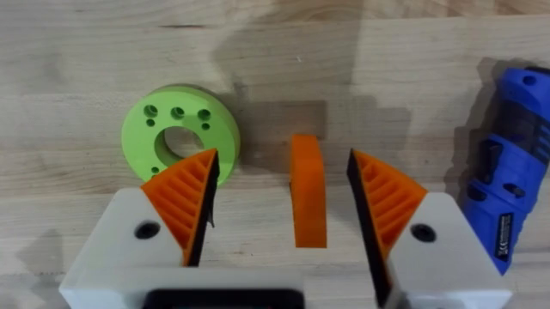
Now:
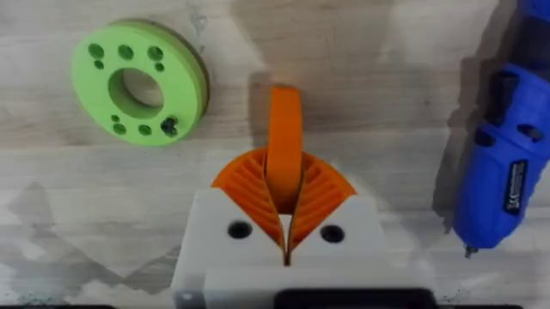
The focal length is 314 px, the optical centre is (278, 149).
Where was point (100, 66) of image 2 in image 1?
[152, 124]
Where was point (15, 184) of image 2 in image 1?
[31, 231]
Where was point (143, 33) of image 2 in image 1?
[197, 98]
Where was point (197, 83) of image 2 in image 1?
[236, 141]
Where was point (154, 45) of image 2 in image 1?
[204, 108]
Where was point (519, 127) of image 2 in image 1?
[505, 185]
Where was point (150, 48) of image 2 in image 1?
[200, 110]
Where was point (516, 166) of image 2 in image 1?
[504, 217]
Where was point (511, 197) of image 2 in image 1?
[501, 245]
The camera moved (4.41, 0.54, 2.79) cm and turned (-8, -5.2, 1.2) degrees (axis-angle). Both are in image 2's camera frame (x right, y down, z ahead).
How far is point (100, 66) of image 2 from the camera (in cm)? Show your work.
Match in image 1: (152, 124)
Lens distortion: small
Corrected for the turn = (152, 124) rotated by (8, 5.2, -1.2) degrees = (181, 83)
Shift in x = 181 - 100 = 81 px
Pixels from centre = 181 - 278 = -97 px
Depth = (focal length * move right - pixels from centre * move ahead) / shift = (314 * 4.41 - (-97) * 2.79) / 81 = (1384.74 - (-270.63)) / 81 = 1655.37 / 81 = 20.4 cm
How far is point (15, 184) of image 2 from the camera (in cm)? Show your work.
Match in image 1: (31, 231)
Lens distortion: small
Corrected for the turn = (31, 231) rotated by (8, 5.2, -1.2) degrees = (81, 186)
Shift in x = 81 - 15 = 66 px
Pixels from centre = 81 - 278 = -197 px
Depth = (focal length * move right - pixels from centre * move ahead) / shift = (314 * 4.41 - (-197) * 2.79) / 66 = (1384.74 - (-549.63)) / 66 = 1934.37 / 66 = 29.3 cm
